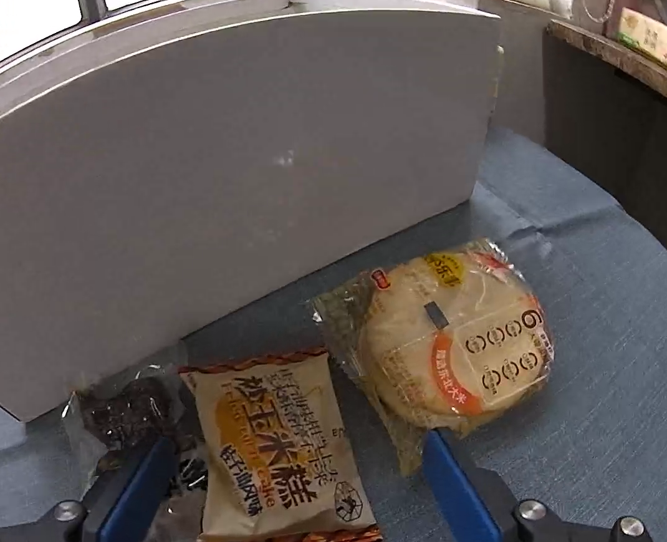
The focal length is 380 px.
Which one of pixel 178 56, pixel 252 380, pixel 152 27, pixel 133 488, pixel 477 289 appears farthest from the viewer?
pixel 152 27

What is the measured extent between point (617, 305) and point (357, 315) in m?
0.15

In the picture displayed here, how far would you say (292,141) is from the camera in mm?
135

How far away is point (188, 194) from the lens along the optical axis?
12.3 cm

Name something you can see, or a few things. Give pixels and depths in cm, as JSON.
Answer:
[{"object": "corn cake packet", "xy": [277, 453], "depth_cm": 10.7}, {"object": "round pancake packet", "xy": [457, 352], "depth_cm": 13.3}, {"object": "dark packet", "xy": [133, 421], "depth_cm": 11.9}, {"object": "white box", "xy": [183, 197], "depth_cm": 12.2}]

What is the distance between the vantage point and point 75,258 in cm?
10.7

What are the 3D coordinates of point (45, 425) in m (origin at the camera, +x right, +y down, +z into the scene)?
(-0.130, 0.065, 0.127)

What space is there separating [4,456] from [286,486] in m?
0.14

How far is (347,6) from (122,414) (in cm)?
29.5

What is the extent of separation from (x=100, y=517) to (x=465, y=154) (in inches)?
8.91

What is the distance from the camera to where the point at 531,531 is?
5.7 cm

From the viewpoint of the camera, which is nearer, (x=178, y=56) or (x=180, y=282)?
(x=178, y=56)

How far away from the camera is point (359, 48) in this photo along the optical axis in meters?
0.13

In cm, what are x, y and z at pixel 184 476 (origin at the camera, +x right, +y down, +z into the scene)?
(-4.9, 6.7, 10.7)

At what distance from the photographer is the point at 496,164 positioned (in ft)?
0.90

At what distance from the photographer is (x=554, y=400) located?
0.14 m

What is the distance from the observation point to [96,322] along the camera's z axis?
126 mm

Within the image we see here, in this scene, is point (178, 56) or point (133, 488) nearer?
point (133, 488)
